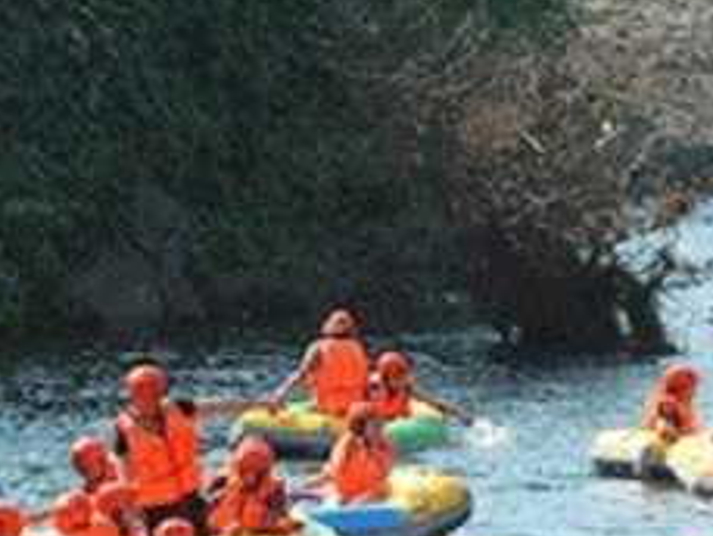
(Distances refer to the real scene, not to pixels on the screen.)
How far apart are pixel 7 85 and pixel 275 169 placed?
169 inches

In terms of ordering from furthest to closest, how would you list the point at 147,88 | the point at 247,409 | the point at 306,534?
the point at 147,88
the point at 247,409
the point at 306,534

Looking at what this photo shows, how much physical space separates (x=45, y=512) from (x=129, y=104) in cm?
2242

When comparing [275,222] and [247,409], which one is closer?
[247,409]

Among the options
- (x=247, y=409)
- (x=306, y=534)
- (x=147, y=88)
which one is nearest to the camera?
(x=306, y=534)

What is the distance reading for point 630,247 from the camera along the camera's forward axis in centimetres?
7083

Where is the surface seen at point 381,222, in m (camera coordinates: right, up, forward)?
(0.34, 0.62, 68.79)

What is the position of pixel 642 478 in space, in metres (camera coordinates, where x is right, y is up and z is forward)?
(2.87, -2.11, 50.42)

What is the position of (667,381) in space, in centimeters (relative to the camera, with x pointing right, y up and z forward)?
(318, -116, 5136)

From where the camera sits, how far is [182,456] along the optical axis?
41.7 metres

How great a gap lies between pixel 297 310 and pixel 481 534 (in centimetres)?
2099

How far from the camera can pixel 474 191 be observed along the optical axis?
6204cm

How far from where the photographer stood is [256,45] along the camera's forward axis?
225ft

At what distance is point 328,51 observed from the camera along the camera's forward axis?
69084 mm

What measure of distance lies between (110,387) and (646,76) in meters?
14.8

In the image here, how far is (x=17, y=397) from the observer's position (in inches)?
2227

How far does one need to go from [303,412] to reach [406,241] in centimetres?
1647

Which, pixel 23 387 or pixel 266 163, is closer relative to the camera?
pixel 23 387

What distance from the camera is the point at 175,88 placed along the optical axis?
67.7m

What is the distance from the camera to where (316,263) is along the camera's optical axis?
2676 inches

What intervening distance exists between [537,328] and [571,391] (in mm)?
3605

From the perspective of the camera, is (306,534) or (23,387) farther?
(23,387)

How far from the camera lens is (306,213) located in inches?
2696
